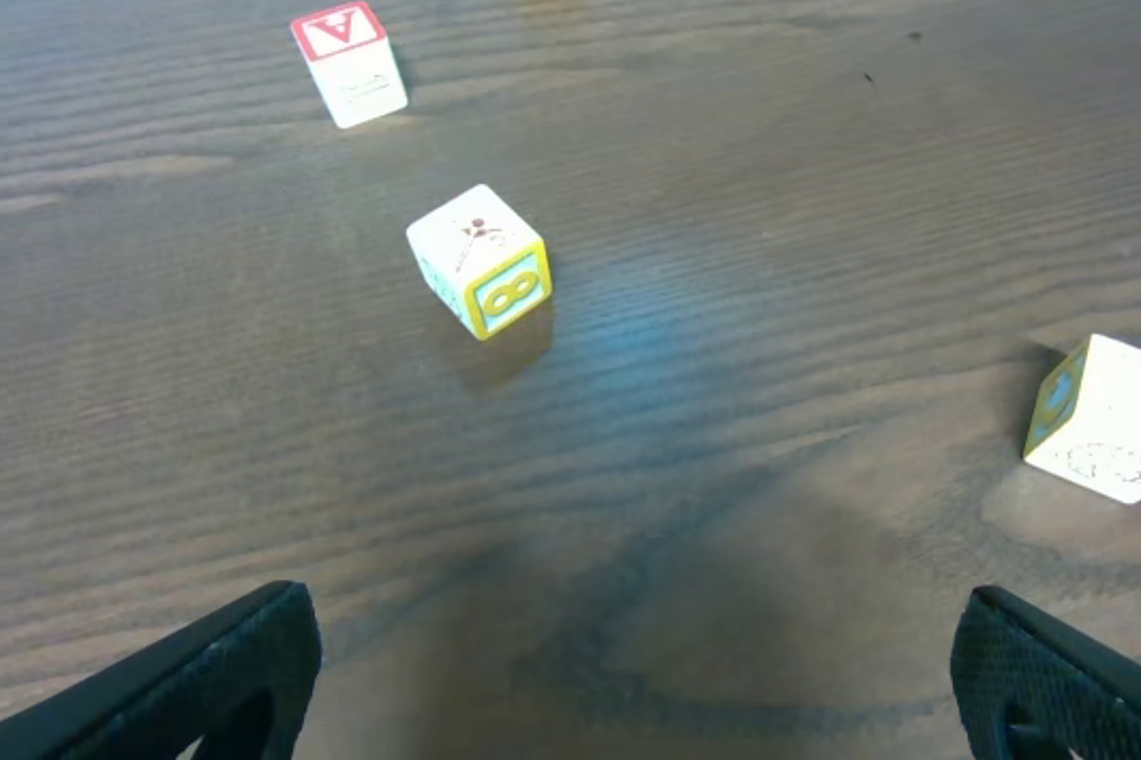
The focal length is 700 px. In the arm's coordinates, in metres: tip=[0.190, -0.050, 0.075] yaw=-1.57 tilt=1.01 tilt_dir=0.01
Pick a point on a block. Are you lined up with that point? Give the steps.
Block: pixel (335, 33)
Spot straight below the gripper: (629, 700)
Offset right in the picture ≈ -0.112 m
Offset up in the picture ≈ 0.223 m
Picture right, in the arm's axes = (cos(yaw), sin(yaw)) = (cos(-1.57), sin(-1.57)) = (0.001, -1.000)
Picture up, in the arm's axes = (-sin(yaw), cos(yaw)) = (1.000, 0.001)
Move = offset right × picture right + offset up × picture up = -0.112 × (0.001, -1.000) + 0.223 × (1.000, 0.001) = (0.223, 0.112) m
New position = tip + move = (0.190, -0.050) + (0.223, 0.112) = (0.413, 0.062) m
Distance to move = √(0.223² + 0.112²) = 0.250 m
Lined up (within 0.02 m)? 0.250 ≥ 0.02, so no
